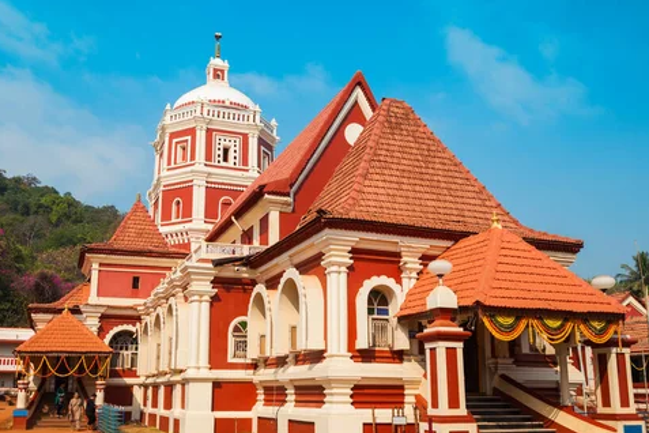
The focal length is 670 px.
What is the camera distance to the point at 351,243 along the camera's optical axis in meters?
15.1

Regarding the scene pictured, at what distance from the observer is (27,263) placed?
69812 millimetres

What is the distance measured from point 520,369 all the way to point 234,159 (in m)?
21.9

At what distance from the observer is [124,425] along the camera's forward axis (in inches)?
965

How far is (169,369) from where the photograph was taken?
69.1 feet

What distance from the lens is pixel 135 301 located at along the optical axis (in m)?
28.5

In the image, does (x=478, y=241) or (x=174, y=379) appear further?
(x=174, y=379)

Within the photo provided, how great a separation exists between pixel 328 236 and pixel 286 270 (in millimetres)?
2734

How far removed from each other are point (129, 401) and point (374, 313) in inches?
627

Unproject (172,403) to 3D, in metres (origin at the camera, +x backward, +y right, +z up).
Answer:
(-20.67, -4.76, -5.85)

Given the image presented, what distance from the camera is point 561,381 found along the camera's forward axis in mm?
14482

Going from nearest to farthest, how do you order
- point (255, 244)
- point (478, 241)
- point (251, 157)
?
point (478, 241) → point (255, 244) → point (251, 157)

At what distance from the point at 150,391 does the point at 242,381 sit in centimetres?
735

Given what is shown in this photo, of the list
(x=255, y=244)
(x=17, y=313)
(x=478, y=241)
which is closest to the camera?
(x=478, y=241)

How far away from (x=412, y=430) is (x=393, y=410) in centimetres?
64

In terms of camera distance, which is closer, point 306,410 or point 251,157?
point 306,410

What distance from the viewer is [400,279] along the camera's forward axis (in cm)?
1568

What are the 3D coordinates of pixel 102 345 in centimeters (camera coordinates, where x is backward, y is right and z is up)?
(-2502, -839, -487)

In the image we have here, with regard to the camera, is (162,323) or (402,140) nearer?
(402,140)

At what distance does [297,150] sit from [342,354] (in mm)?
8989

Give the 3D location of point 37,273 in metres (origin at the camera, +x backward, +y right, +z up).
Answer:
(-61.96, -26.91, -5.29)

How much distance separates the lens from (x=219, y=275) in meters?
19.4

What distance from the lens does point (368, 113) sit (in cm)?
2125
